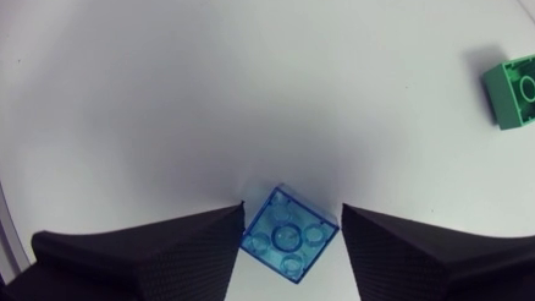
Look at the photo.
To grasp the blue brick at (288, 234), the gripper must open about 1.3 in.
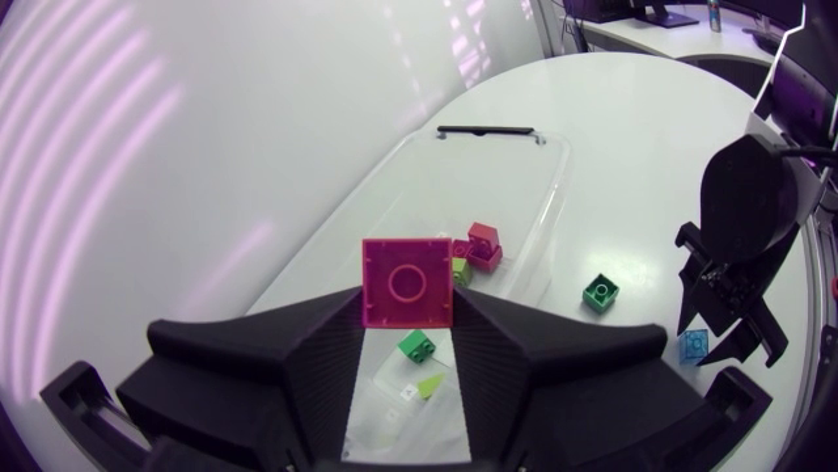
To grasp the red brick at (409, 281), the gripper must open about 1.2 in.
